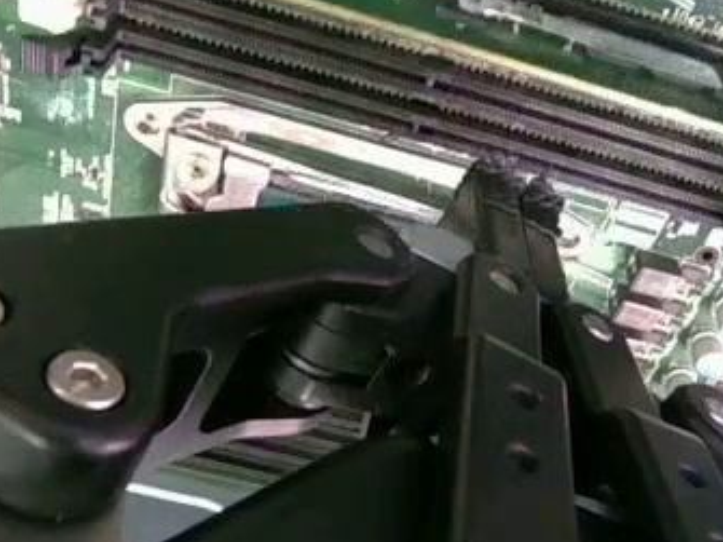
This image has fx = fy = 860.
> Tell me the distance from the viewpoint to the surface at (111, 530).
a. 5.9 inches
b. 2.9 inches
b.
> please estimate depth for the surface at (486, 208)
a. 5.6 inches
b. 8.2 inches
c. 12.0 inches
a.
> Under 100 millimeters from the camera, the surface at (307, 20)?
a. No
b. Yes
a.
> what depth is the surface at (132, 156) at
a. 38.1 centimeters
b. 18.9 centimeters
b.
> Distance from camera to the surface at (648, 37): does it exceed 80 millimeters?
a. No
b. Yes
b.
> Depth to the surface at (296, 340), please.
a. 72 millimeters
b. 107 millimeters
b.
